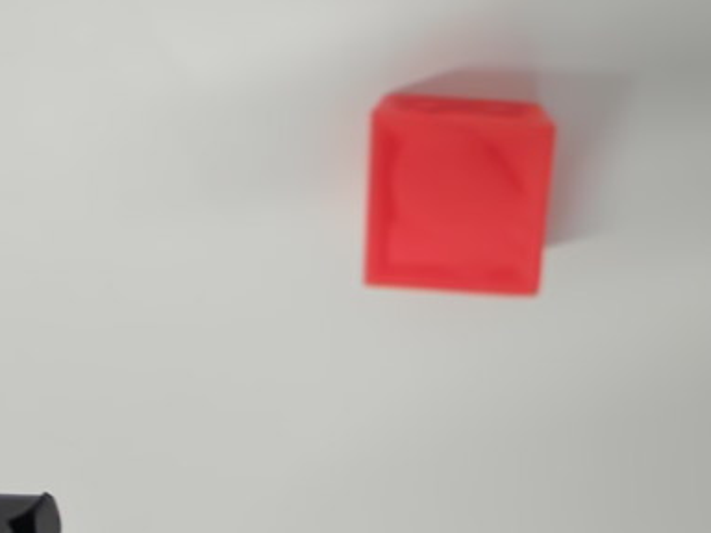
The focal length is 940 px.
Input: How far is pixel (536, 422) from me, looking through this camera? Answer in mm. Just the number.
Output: 351
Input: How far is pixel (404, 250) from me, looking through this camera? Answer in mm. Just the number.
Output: 281
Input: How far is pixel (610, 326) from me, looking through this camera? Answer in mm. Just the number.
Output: 337
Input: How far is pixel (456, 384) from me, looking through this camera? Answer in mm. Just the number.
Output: 349
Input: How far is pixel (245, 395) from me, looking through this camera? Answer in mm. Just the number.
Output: 359
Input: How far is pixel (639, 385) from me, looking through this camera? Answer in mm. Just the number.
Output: 342
